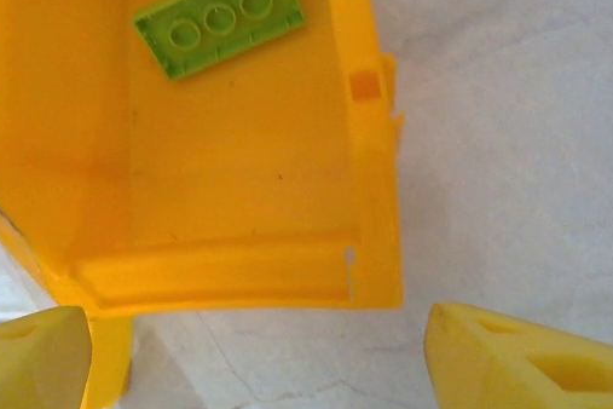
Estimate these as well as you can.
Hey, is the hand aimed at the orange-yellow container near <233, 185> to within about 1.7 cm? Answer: No.
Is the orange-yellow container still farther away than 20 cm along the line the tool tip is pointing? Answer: No.
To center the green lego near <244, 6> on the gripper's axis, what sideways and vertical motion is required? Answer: 0.4 cm to the left and 4.0 cm up.
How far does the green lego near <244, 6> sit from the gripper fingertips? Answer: ~13.4 cm.
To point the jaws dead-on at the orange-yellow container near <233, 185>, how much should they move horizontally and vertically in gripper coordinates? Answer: 0.8 cm to the left and 2.9 cm down.
